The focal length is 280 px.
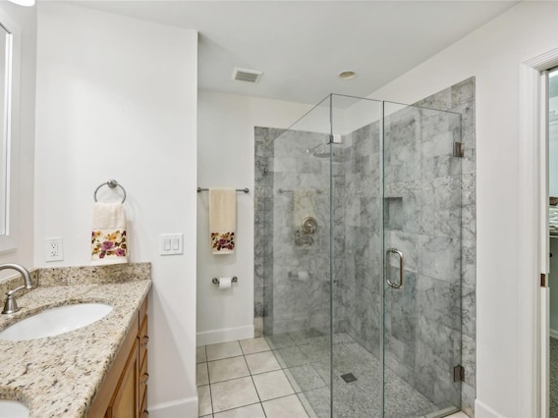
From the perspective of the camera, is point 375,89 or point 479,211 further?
point 375,89

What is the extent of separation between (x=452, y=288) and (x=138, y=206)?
210 cm

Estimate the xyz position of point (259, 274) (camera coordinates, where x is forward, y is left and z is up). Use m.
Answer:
(2.93, 0.19, -0.68)

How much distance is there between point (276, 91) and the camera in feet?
9.11

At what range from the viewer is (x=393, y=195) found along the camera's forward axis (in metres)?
1.87

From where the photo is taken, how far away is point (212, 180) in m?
2.79

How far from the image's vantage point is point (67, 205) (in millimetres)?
1613

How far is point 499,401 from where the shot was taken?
1.59m

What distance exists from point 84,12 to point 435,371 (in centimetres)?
311

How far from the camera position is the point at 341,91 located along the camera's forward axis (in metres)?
2.75

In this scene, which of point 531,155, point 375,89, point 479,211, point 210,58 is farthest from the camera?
point 375,89

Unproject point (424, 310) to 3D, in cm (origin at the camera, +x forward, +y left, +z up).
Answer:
(191, -102, -71)

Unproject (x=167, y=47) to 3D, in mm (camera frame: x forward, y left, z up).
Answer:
(1766, 691, 1007)

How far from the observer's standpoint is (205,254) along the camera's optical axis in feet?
9.16

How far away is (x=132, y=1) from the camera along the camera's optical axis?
5.17 feet

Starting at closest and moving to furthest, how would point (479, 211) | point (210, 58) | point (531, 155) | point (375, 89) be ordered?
1. point (531, 155)
2. point (479, 211)
3. point (210, 58)
4. point (375, 89)

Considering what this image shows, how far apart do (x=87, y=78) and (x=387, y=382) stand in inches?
104

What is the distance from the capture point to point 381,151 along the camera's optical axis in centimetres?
187

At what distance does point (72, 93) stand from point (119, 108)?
24 centimetres

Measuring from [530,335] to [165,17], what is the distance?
108 inches

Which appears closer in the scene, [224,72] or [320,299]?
[320,299]

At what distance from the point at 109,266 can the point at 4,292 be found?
0.45 metres
